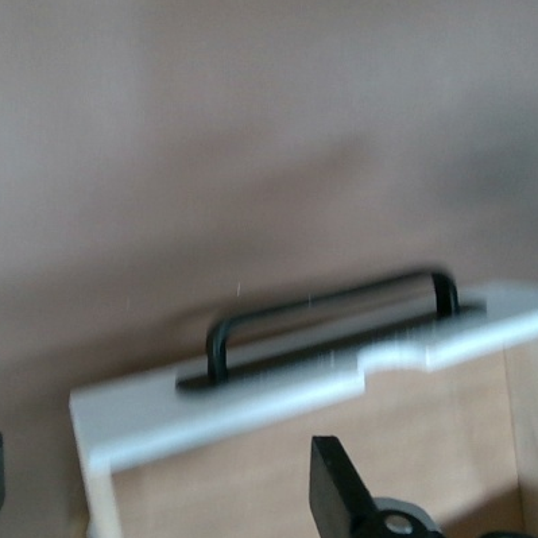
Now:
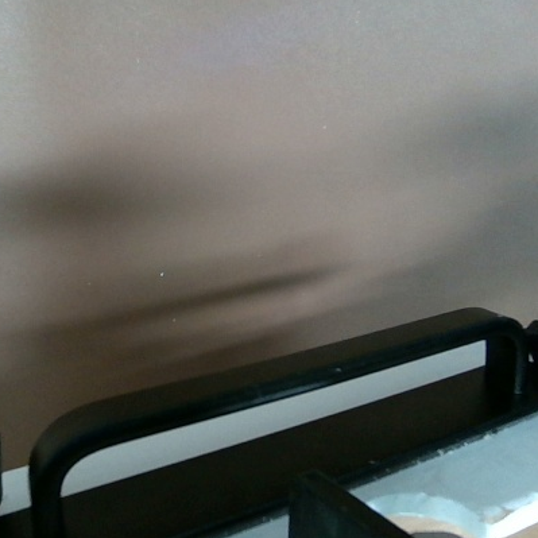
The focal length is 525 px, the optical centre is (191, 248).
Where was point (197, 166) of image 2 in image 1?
[253, 241]
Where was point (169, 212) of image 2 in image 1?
[238, 271]
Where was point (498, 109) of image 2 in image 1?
[453, 185]
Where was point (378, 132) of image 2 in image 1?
[368, 209]
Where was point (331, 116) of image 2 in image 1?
[335, 202]
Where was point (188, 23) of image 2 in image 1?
[241, 159]
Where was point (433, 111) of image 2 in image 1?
[405, 191]
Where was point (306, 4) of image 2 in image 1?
[311, 138]
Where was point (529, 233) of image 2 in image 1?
[494, 268]
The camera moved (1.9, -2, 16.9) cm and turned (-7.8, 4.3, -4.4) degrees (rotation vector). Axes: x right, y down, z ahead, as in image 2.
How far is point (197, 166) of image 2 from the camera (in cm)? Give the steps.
Match in image 1: (253, 241)
Lens distortion: small
Without the rotation = (253, 241) rotated by (7.8, -4.3, 4.4) degrees = (217, 173)
Shift in x = 217 - 197 = 20 px
Pixels from centre = 217 - 191 = 26 px
Depth = (focal length * move right - pixels from centre * move ahead) / shift = (525 * 1.9 - 26 * 16.9) / 20 = (997.5 - 439.4) / 20 = 558.1 / 20 = 27.9 cm
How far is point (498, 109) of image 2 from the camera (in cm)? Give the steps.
Match in image 1: (453, 185)
Lens distortion: small
Without the rotation = (453, 185) rotated by (7.8, -4.3, 4.4) degrees = (417, 133)
Shift in x = 417 - 498 = -81 px
Pixels from centre = 417 - 191 = 226 px
Depth = (focal length * move right - pixels from centre * move ahead) / shift = (525 * 1.9 - 226 * 16.9) / (-81) = (997.5 - 3819.4) / (-81) = -2821.9 / (-81) = 34.8 cm
